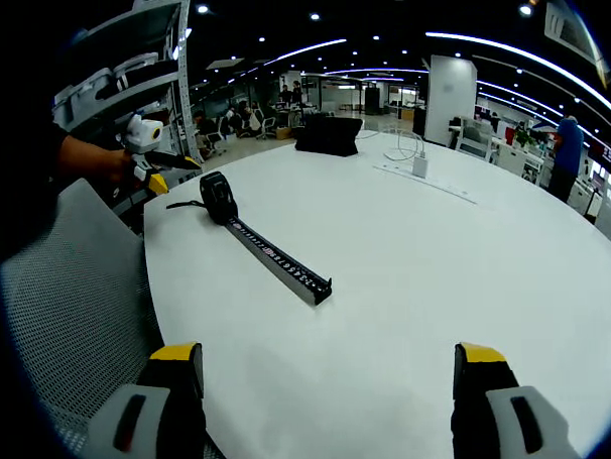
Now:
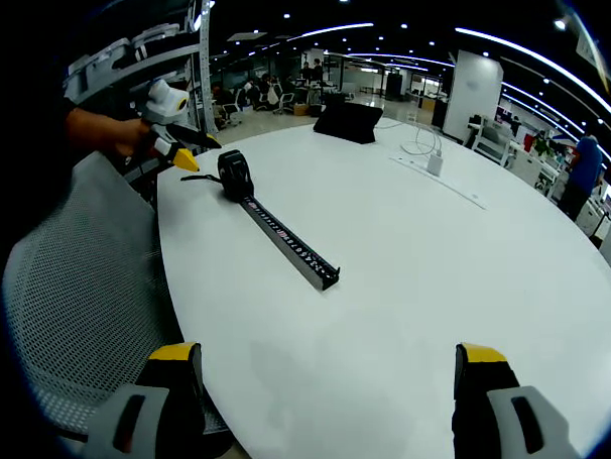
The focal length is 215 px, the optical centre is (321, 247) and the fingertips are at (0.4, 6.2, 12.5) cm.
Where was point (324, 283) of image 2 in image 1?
[316, 297]
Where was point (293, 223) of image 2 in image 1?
[279, 240]
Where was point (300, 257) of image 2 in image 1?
[289, 273]
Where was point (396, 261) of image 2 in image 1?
[390, 266]
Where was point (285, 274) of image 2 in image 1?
[275, 292]
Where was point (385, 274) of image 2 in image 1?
[380, 281]
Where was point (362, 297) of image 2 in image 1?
[358, 307]
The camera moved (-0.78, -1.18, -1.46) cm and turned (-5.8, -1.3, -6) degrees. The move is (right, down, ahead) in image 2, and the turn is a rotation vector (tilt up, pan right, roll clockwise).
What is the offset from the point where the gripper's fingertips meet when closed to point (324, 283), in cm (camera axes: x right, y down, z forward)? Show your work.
In image 1: (316, 297)
Lens distortion: small
Without the rotation = (316, 297) rotated by (5.8, 1.3, 6) degrees = (317, 274)
Disparity in y = 274 - 283 = -9 px, too small to triangulate
Depth by eye ≈ 23.3 cm
Right of the camera = (x - centre x) · depth / focal length = (324 - 321) · 23.3 / 215 = 0.3 cm
Down from the camera = (y - centre y) · depth / focal length = (283 - 247) · 23.3 / 215 = 3.9 cm
From the fingertips = (right, down, depth) - fingertips = (0.3, 3.9, 23.3) - (0.4, 6.2, 12.5) = (-0.1, -2.3, 10.8) cm
Between the fingers? no
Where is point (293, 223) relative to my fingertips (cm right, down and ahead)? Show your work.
In image 1: (279, 240)
Lens distortion: small
Without the rotation = (279, 240) rotated by (5.8, 1.3, 6) degrees = (286, 214)
Disparity in y = 214 - 223 = -9 px, too small to triangulate
Depth by eye ≈ 32.4 cm
Right of the camera = (x - centre x) · depth / focal length = (293 - 321) · 32.4 / 215 = -4.2 cm
Down from the camera = (y - centre y) · depth / focal length = (223 - 247) · 32.4 / 215 = -3.6 cm
From the fingertips = (right, down, depth) - fingertips = (-4.2, -3.6, 32.4) - (0.4, 6.2, 12.5) = (-4.6, -9.8, 19.9) cm
Between the fingers? no
